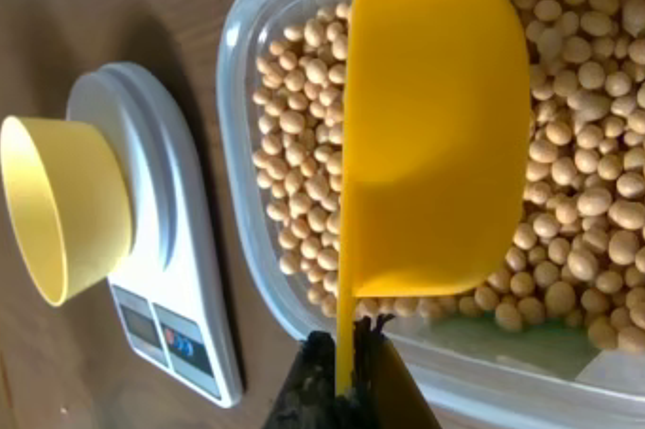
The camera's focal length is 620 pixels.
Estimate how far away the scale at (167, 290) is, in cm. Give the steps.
Physical span: about 21.8 cm
Opposite edges: (114, 65), (196, 390)
Apparent span = sqrt((196 - 114)^2 + (390 - 65)^2) = 335 px
Distance from the camera = focal length * physical span / apparent span = 620 * 21.8 / 335 = 40.3 cm
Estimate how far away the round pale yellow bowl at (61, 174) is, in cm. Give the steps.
Physical span: about 10.1 cm
Opposite edges: (48, 119), (89, 286)
Apparent span = sqrt((89 - 48)^2 + (286 - 119)^2) = 172 px
Distance from the camera = focal length * physical span / apparent span = 620 * 10.1 / 172 = 36.4 cm
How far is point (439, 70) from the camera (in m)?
0.099
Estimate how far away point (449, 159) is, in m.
0.098
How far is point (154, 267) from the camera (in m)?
0.382
